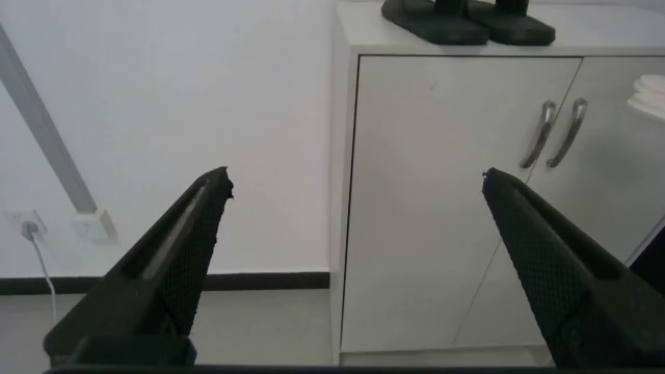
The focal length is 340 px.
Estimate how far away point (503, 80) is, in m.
0.329
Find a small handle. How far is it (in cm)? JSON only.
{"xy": [548, 114], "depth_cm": 34.7}
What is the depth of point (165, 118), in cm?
58.8
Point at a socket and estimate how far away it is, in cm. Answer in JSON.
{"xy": [17, 216], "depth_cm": 67.8}
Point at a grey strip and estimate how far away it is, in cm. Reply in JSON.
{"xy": [19, 86], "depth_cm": 54.2}
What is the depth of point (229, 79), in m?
0.559
